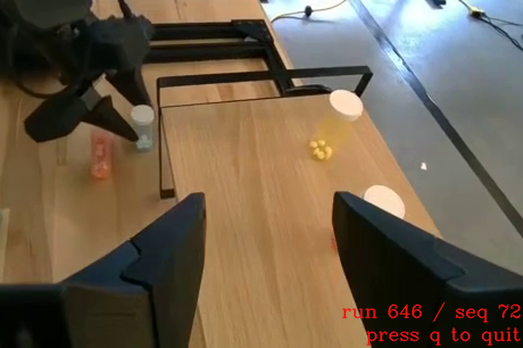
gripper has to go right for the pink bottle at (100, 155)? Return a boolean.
false
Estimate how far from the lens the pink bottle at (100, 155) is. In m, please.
0.435 metres
